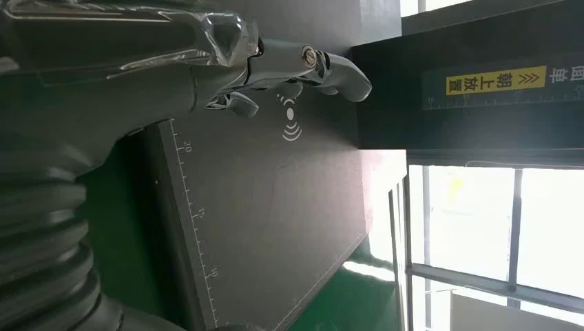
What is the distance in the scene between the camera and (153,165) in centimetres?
19.1

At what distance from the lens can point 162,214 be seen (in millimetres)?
200

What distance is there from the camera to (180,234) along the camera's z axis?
0.674 ft

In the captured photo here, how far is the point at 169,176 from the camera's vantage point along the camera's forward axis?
0.640 ft

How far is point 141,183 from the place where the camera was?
19.5 cm

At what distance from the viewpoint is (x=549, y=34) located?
0.303 m
